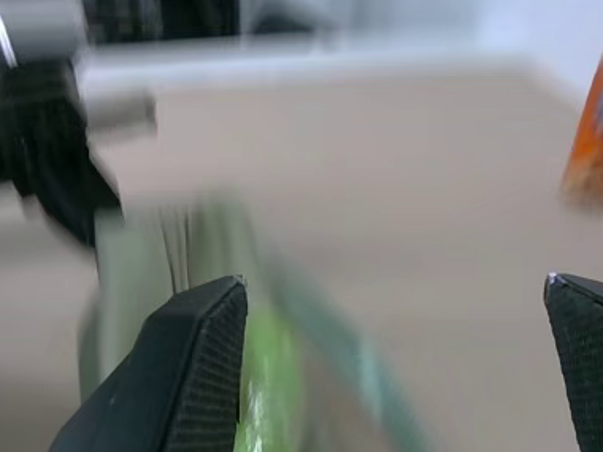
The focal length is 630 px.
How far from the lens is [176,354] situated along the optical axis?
72mm

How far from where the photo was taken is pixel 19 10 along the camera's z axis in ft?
0.974

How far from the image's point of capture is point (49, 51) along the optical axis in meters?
0.300

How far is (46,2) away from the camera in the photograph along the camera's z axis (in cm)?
30.3

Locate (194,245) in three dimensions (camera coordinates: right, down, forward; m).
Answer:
(-0.048, 0.009, 0.287)

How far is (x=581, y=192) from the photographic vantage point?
1.951 ft

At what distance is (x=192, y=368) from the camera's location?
7.1cm

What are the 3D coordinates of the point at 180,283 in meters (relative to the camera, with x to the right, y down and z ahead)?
(-0.052, 0.025, 0.272)

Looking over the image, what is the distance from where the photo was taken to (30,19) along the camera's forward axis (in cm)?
29.8

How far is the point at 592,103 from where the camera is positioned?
0.558 m

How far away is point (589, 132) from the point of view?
567 millimetres
